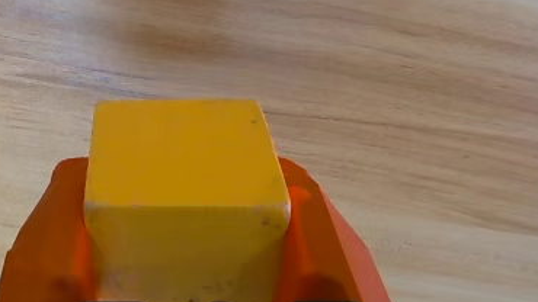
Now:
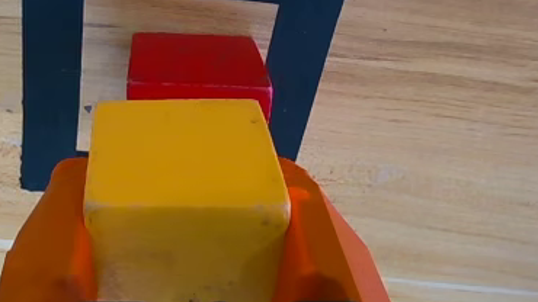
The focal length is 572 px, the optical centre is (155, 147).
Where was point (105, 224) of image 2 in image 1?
moved
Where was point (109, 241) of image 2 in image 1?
moved
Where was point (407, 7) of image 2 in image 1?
out of view
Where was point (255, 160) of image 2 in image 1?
moved
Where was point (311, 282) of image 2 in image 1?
on the gripper
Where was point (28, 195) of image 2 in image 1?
out of view
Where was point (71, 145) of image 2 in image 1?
out of view
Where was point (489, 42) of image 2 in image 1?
out of view
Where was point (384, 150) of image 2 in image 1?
out of view
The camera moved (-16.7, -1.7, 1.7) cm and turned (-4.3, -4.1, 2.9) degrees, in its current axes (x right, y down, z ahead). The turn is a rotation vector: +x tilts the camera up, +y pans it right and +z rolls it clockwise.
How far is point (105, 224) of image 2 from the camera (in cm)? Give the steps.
Match in image 1: it moved, so can't triangulate
Depth ≈ 12.1 cm
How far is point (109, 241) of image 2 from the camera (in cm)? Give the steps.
Match in image 1: it moved, so can't triangulate
Depth ≈ 12.4 cm
